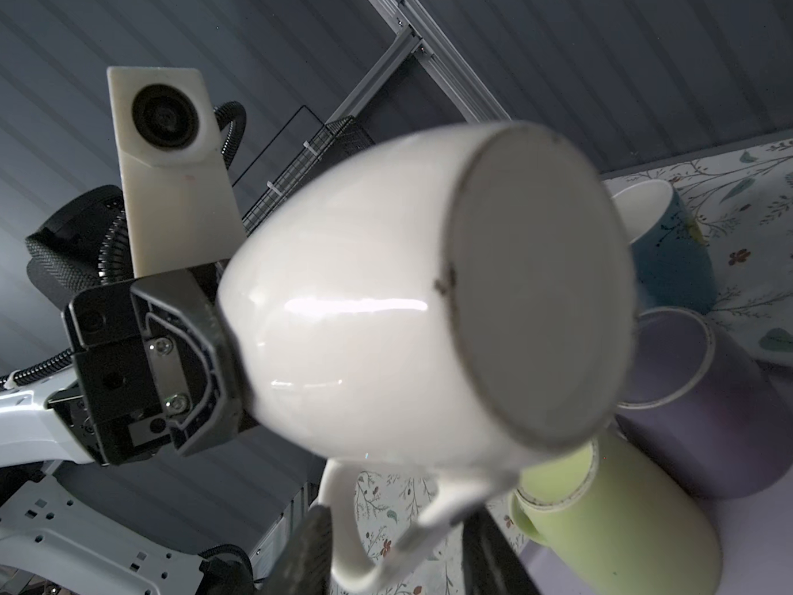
The distance separating the white mug located at (427, 298) from the fingertips is 6.6 cm.
To line the gripper up with the speckled blue ceramic mug located at (661, 227), it needs to move 20.3 cm to the right.
The camera is separated from the speckled blue ceramic mug located at (661, 227) by 29.2 cm.
